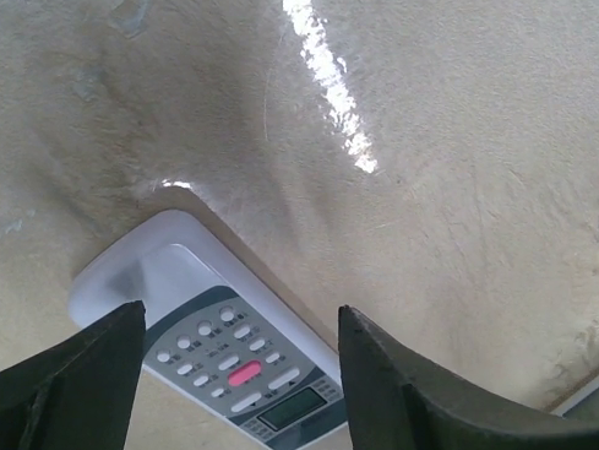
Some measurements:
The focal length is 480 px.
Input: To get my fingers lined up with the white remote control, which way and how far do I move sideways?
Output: left: 0.007m
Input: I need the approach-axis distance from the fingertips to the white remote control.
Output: about 0.006m
